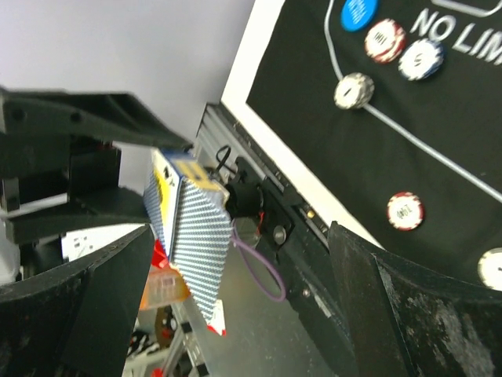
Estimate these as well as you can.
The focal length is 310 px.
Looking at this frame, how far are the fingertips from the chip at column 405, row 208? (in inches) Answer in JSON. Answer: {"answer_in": 10}
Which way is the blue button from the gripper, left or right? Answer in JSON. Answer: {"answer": "right"}
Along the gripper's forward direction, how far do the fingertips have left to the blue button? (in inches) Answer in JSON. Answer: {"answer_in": 13}
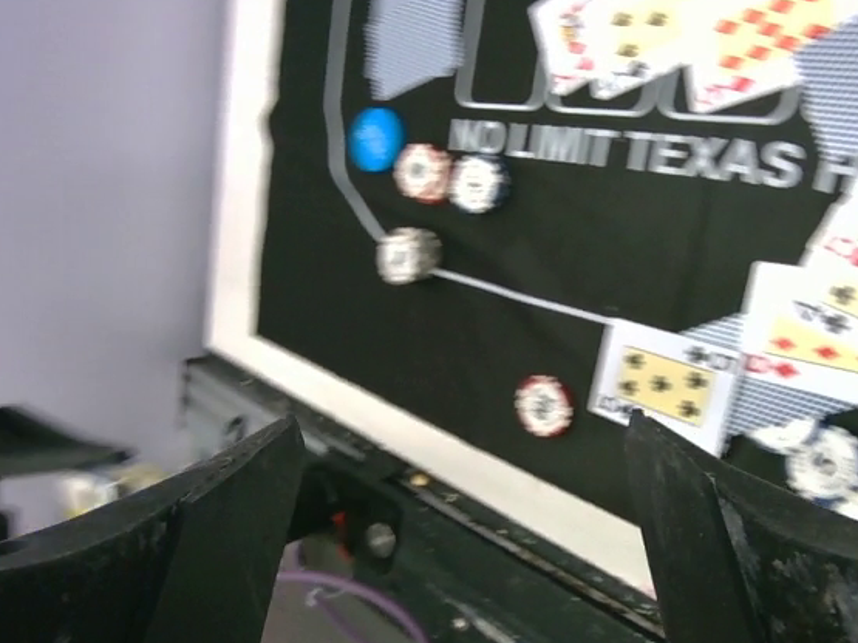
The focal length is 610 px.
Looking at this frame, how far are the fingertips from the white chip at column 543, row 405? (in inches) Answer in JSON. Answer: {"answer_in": 11}
